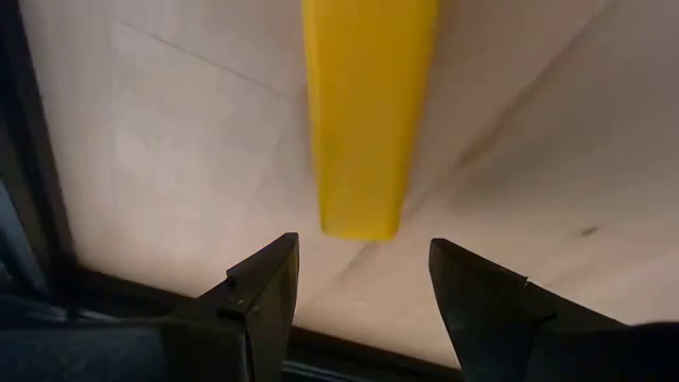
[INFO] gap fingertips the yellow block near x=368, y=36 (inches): 3
